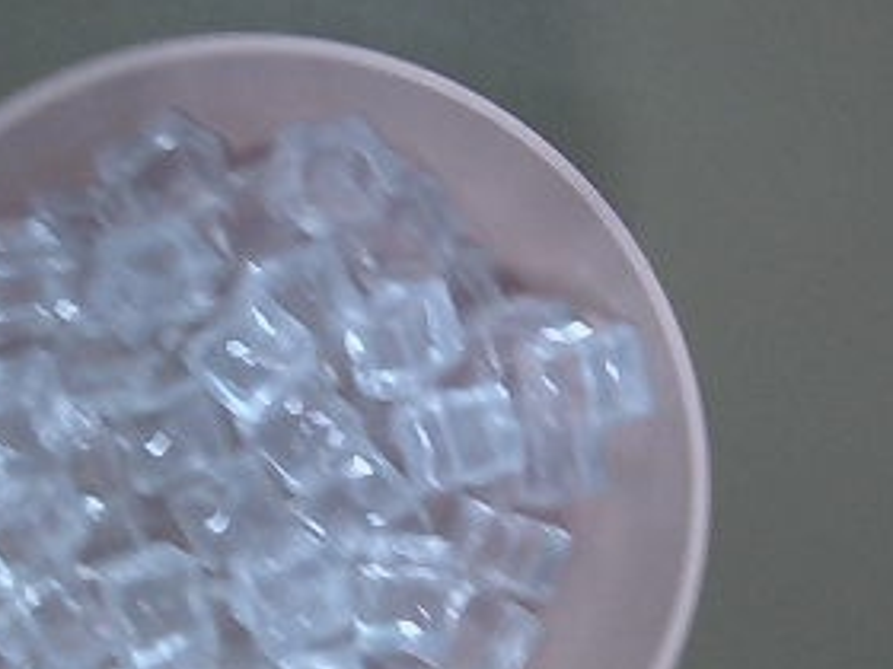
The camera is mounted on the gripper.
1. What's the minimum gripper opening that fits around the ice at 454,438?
3.1 centimeters
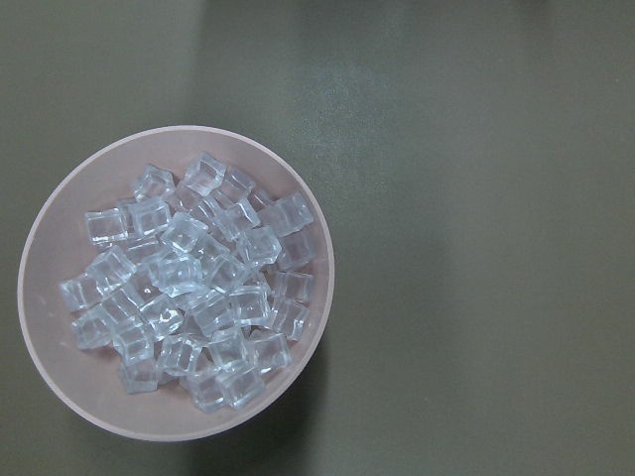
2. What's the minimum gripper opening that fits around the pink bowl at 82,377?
19.9 centimeters
